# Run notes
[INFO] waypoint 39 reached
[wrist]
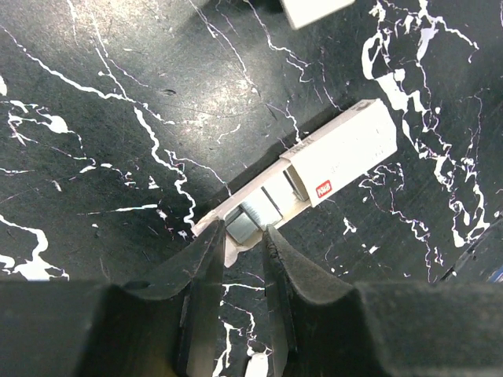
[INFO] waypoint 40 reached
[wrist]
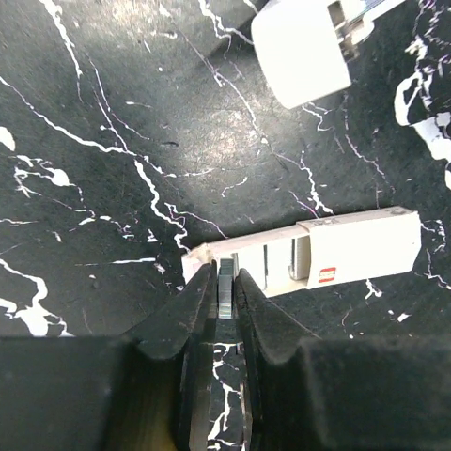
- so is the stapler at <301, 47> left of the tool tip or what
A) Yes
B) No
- B)
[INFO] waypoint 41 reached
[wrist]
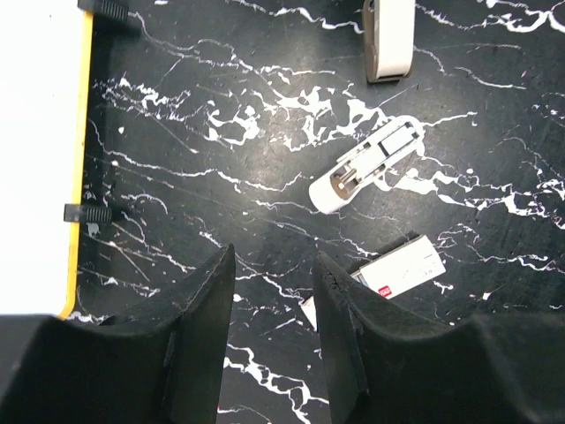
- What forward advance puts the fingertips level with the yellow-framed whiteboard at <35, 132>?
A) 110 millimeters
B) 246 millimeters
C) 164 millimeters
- A)
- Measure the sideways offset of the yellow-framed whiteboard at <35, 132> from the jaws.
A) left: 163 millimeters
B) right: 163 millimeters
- A)
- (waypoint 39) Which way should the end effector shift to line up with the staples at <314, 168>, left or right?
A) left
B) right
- B)
